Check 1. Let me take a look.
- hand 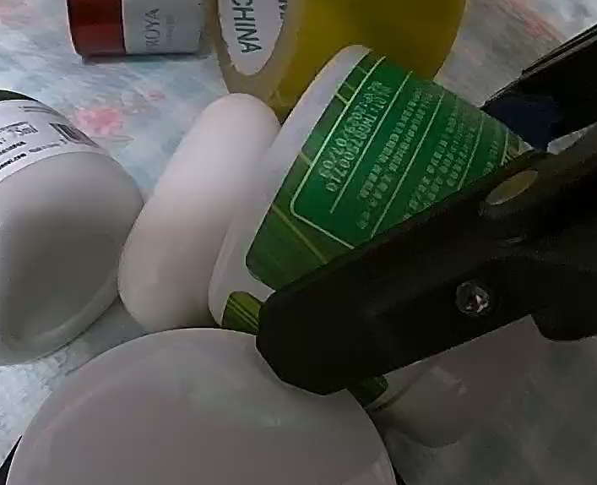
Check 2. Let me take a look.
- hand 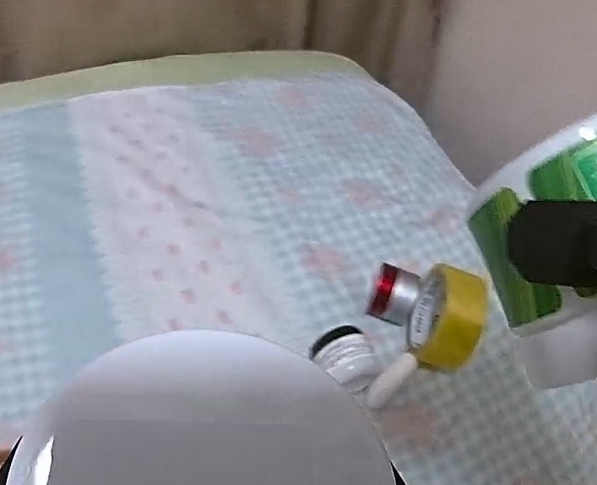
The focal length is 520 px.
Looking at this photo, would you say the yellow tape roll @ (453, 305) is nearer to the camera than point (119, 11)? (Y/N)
Y

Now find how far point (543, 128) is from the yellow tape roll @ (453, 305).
50.1 centimetres

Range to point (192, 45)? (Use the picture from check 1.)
16.7 centimetres

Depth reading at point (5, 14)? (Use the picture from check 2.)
65.8 centimetres

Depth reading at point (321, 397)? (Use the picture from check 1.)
8.4 centimetres

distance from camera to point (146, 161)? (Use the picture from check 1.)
14.8 centimetres

